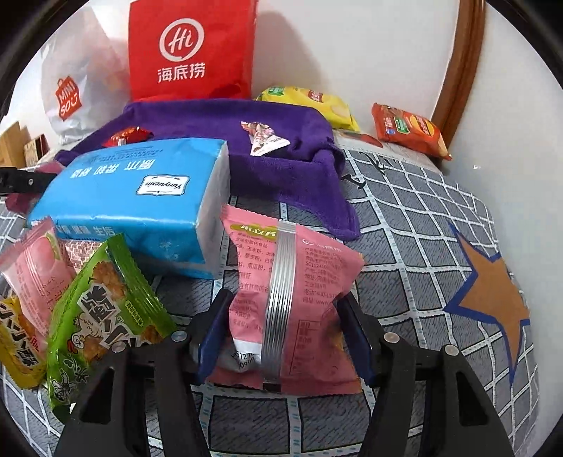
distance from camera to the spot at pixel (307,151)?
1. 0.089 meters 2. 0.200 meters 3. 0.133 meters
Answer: 2
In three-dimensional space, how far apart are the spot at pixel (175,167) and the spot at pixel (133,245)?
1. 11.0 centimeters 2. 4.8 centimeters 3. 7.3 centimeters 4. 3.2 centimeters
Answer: 2
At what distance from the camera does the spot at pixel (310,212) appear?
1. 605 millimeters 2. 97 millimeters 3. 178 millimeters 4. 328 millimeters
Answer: 3
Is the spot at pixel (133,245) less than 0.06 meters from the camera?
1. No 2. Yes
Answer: 1
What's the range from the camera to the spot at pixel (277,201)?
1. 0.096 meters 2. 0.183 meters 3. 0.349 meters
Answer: 2
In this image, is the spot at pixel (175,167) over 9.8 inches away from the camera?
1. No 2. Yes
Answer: 1
